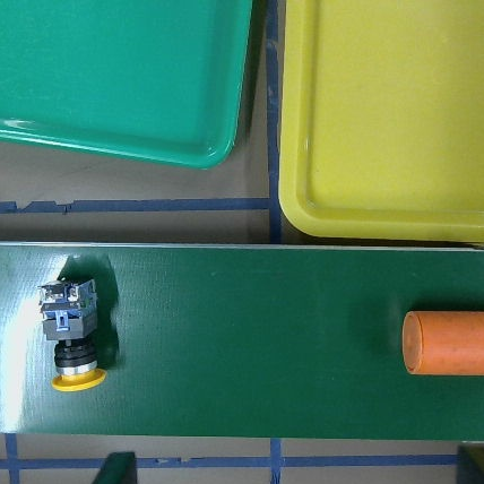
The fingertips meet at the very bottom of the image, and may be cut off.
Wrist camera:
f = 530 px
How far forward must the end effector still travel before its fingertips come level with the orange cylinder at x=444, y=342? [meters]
0.207 meters
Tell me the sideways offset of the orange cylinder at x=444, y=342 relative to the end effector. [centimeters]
12.0 centimeters right
